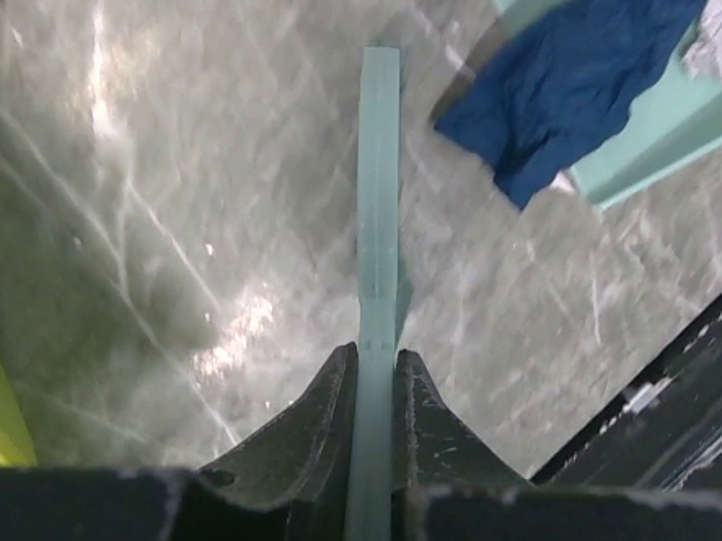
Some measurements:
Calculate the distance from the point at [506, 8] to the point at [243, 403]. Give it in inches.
8.0
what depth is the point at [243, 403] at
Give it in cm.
29.1
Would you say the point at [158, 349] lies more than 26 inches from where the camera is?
nope
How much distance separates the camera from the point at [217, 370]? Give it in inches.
11.2
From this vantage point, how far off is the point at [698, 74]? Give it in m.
0.276
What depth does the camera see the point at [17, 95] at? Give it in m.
0.238
